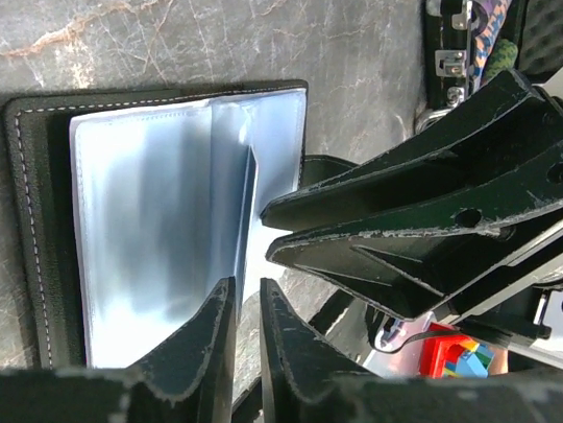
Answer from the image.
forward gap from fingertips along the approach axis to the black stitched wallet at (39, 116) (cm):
1.7
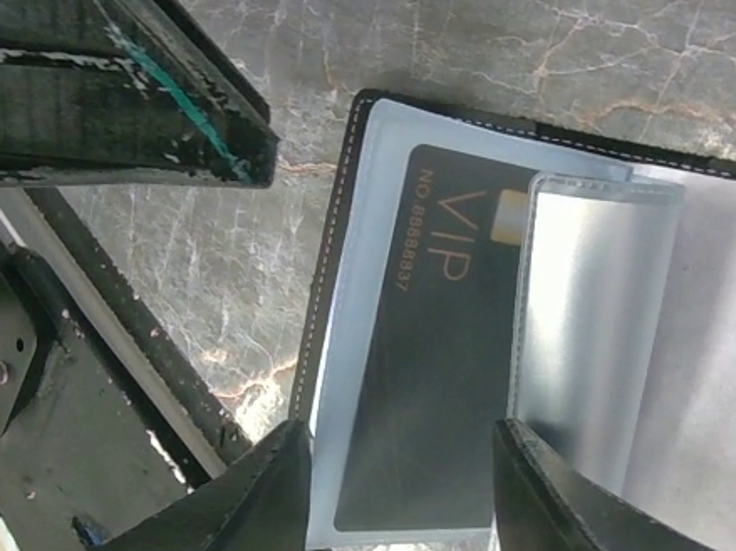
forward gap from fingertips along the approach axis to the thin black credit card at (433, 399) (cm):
1.9
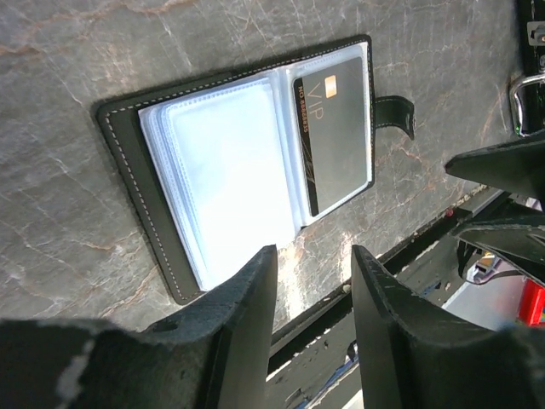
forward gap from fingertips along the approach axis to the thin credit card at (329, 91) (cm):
9.8
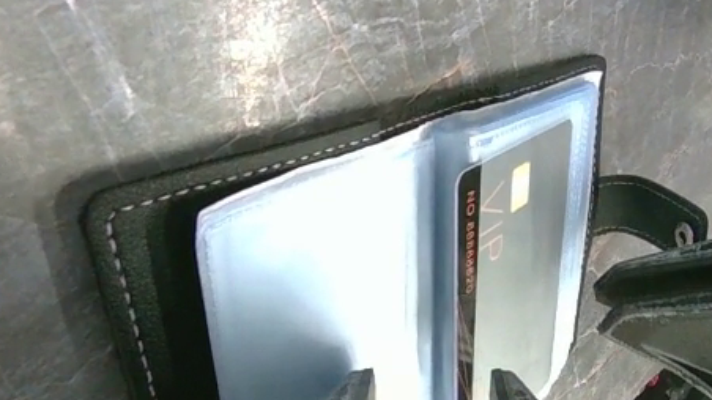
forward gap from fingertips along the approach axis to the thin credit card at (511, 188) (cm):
4.5
